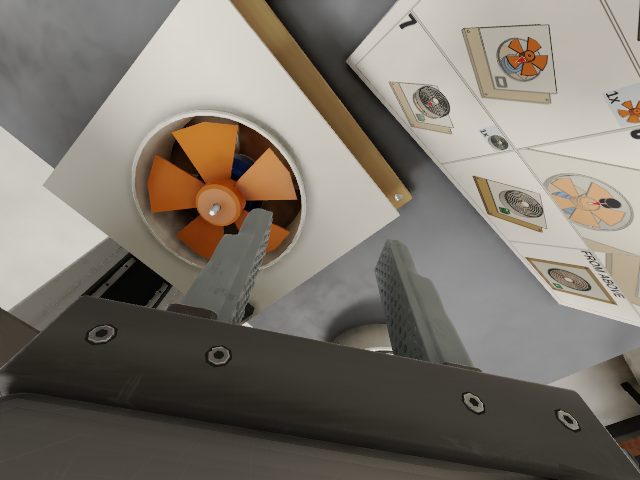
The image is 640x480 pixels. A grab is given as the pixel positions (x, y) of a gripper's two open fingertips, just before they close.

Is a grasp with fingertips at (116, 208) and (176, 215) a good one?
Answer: Yes

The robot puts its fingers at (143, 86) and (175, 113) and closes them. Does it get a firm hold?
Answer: No

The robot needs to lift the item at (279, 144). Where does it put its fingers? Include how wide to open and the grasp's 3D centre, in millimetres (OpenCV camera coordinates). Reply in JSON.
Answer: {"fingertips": [[135, 127], [165, 151]], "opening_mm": 28, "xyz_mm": [-143, -85, 260]}

